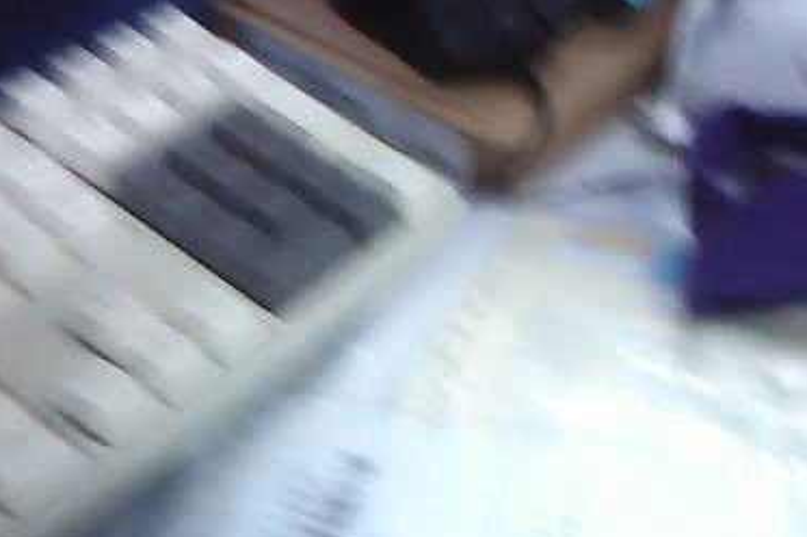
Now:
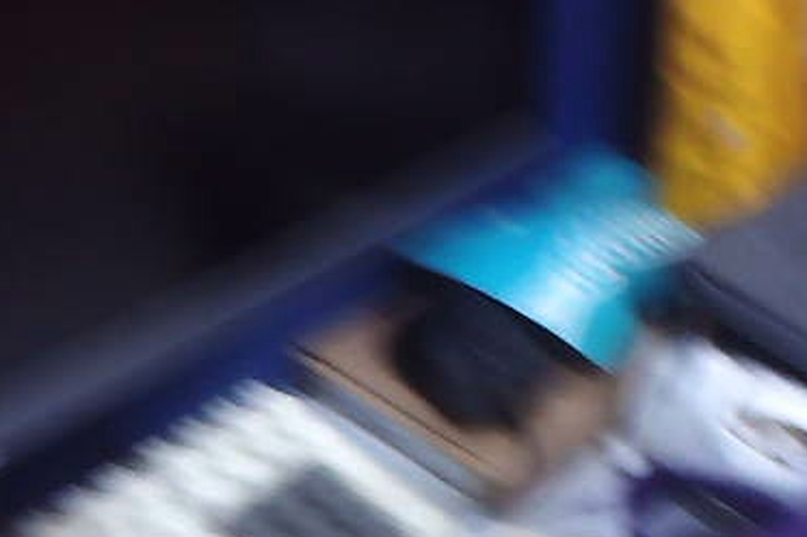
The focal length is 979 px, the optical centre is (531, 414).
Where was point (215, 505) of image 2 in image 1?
[91, 152]
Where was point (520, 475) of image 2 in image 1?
[531, 141]
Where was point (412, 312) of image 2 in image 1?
out of view
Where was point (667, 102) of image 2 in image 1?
out of view
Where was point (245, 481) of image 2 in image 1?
[137, 123]
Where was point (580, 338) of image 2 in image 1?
out of view
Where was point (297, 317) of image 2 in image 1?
out of view
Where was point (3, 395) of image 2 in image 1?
out of view
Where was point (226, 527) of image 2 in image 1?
[107, 186]
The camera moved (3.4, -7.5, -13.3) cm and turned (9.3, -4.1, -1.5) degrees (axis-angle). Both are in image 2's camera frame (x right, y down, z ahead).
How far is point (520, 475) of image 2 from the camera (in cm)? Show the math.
Same point in image 1: (531, 141)
Lens distortion: small
Without the rotation = (531, 141) rotated by (-9.3, 4.1, 1.5) degrees = (605, 307)
Parallax in y = 307 − 475 = -168 px
Pixels from centre = 307 − 414 = -107 px
Depth = (focal length × move down − pixels from centre × move ahead) / parallax = (979 × (-7.5) − (-107) × (-13.3)) / (-168) = (-7342.5 − 1423.1) / (-168) = -8765.6 / (-168) = 52.2 cm
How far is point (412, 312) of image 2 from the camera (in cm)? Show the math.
Same point in image 1: out of view, so can't triangulate
Depth by eye ≈ 59.3 cm
